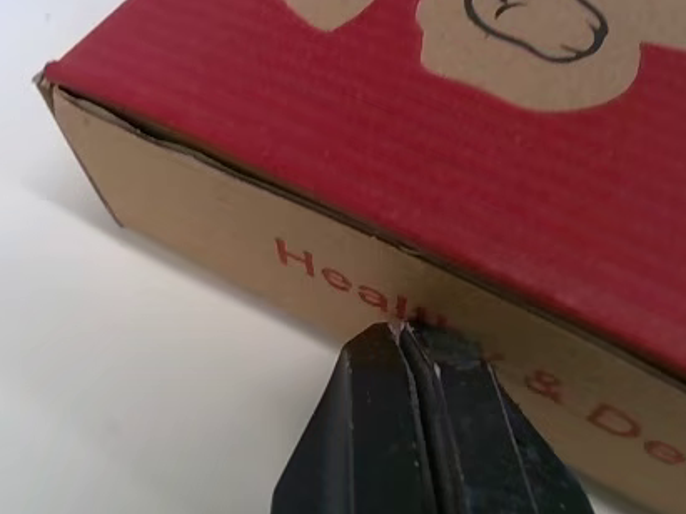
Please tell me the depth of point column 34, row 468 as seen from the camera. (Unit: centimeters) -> Around 11.0 centimeters.
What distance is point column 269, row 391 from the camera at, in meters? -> Around 0.116 meters.
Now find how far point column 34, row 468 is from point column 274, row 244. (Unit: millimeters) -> Estimated: 57 millimeters.
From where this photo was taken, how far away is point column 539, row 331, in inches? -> Around 3.2 inches.
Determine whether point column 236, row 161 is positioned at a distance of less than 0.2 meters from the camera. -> yes
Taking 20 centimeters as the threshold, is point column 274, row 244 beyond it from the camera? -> no
